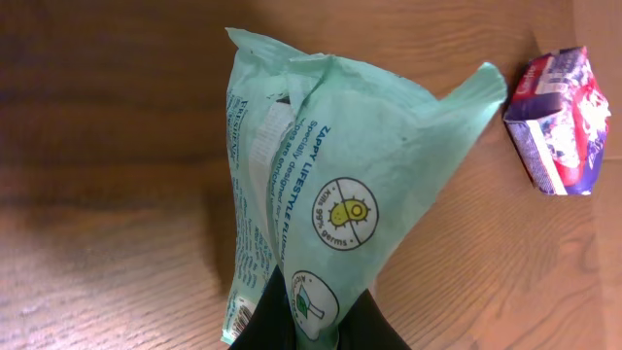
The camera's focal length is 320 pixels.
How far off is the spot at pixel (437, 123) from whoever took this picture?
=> Around 5.8 centimeters.
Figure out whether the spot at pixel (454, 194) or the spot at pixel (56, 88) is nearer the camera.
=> The spot at pixel (56, 88).
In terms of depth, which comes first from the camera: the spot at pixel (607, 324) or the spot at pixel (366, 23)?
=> The spot at pixel (366, 23).
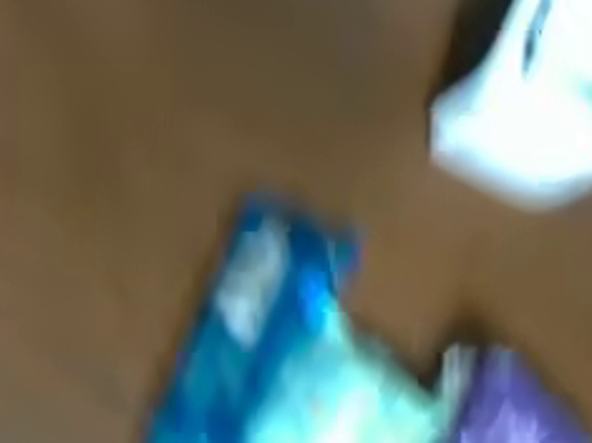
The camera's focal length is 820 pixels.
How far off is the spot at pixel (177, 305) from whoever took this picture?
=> Around 37.4 centimeters.
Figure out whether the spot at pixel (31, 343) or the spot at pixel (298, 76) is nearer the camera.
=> The spot at pixel (31, 343).
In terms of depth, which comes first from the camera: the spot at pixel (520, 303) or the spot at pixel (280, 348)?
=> The spot at pixel (280, 348).
